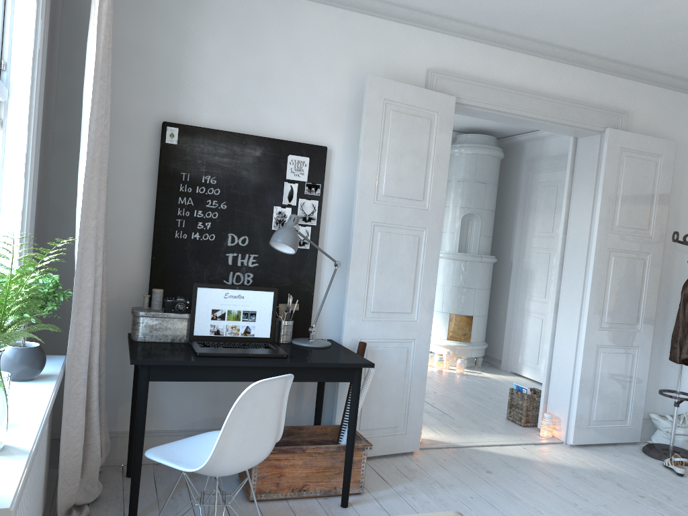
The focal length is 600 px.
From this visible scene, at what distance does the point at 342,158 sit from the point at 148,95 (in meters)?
1.17

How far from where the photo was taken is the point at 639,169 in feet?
14.5

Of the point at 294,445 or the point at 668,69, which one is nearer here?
the point at 294,445

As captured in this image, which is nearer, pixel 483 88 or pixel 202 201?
pixel 202 201

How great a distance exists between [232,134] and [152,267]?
869mm

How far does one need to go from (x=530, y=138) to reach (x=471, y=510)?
4.94m

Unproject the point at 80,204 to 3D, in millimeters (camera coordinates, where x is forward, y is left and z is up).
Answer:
(2493, 1101, 269)

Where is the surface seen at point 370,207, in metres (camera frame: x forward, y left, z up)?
(3.58, -0.16, 0.37)

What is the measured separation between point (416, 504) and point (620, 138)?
2.96m

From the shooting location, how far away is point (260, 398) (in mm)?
2244

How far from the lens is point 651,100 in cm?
451

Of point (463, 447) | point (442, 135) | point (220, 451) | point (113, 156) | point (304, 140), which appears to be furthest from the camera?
point (463, 447)

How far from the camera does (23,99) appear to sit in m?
2.25

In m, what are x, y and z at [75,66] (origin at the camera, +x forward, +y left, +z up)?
(3.11, 1.40, 1.06)

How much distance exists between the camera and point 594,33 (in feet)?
12.4

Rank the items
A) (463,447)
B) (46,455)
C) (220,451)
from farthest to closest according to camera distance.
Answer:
1. (463,447)
2. (46,455)
3. (220,451)

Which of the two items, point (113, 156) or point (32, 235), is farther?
point (113, 156)

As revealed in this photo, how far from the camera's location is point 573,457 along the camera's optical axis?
419 centimetres

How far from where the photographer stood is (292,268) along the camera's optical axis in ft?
11.6

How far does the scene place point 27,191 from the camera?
7.57 ft

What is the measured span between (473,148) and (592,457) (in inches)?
149

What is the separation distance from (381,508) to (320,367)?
823 millimetres

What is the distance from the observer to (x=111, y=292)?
3.26 m
